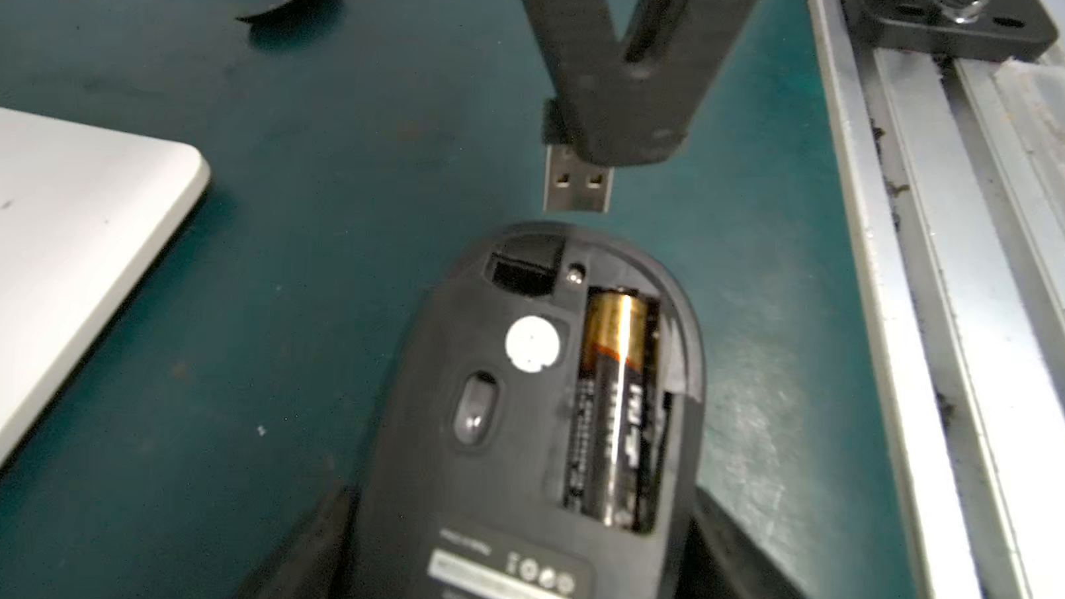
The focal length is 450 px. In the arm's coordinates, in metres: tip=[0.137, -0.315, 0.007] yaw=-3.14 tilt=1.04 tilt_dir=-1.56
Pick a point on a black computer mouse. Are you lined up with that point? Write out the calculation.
Black computer mouse: at (528, 427)
Where the gripper would land if lowered straight down: (518, 513)
Offset right in the image ≈ 0.002 m
Offset up in the image ≈ 0.009 m
Image right, in the arm's axes = (cos(yaw), sin(yaw)) = (cos(-3.14), sin(-3.14)) = (-1.000, -0.002)
Image up, in the arm's axes = (-sin(yaw), cos(yaw)) = (0.002, -1.000)
Move = offset right * image right + offset up * image up = 0.002 * (-1.000, -0.002) + 0.009 * (0.002, -1.000) = (-0.002, -0.009) m
Target = tip + move = (0.137, -0.315) + (-0.002, -0.009) = (0.135, -0.324) m
Length of the move = sqrt((-0.002)^2 + (-0.009)^2) = 0.009 m
Lined up (within 0.02 m)? 0.009 < 0.02, so yes
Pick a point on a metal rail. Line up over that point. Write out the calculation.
Metal rail: at (919, 287)
Where the gripper would land if lowered straight down: (518, 513)
Offset right in the image ≈ 0.117 m
Offset up in the image ≈ 0.055 m
Image right, in the arm's axes = (cos(yaw), sin(yaw)) = (cos(-3.14), sin(-3.14)) = (-1.000, -0.002)
Image up, in the arm's axes = (-sin(yaw), cos(yaw)) = (0.002, -1.000)
Move = offset right * image right + offset up * image up = 0.117 * (-1.000, -0.002) + 0.055 * (0.002, -1.000) = (-0.117, -0.055) m
Target = tip + move = (0.137, -0.315) + (-0.117, -0.055) = (0.020, -0.370) m
Length of the move = sqrt((-0.117)^2 + (-0.055)^2) = 0.129 m
Lined up before the move (within 0.02 m)? 0.129 >= 0.02, so no
